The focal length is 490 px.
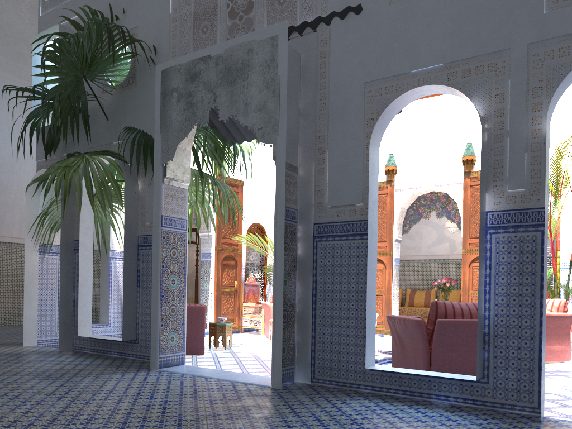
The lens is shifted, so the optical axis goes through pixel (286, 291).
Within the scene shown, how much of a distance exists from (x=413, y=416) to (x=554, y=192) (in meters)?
4.40

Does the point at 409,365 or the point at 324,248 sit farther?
the point at 409,365

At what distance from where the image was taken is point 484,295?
2751mm

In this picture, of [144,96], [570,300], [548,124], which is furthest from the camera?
[570,300]

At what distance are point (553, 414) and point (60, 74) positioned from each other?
5.12 m

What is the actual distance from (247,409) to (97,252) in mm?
7419

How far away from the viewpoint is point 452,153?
739cm

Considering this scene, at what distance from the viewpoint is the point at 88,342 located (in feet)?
15.6

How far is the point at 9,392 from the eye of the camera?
115 inches

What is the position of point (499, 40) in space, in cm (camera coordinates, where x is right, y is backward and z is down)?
(118, -271, -139)

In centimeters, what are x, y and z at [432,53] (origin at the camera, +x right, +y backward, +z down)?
(87, -292, -142)

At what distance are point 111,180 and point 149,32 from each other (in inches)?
53.0

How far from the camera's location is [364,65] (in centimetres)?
316

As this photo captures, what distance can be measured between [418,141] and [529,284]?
5621 millimetres

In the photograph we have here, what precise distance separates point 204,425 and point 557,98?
2421mm

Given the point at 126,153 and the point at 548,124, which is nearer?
the point at 548,124

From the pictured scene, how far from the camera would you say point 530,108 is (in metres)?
2.63

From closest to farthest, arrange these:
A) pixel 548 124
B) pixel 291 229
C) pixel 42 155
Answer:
pixel 548 124 < pixel 291 229 < pixel 42 155

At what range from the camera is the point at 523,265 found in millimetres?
2644

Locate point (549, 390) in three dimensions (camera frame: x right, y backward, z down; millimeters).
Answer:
(2036, -3774, 763)

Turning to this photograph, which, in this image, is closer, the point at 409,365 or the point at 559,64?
the point at 559,64

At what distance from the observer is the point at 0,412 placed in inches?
96.9

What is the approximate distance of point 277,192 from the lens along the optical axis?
320 centimetres
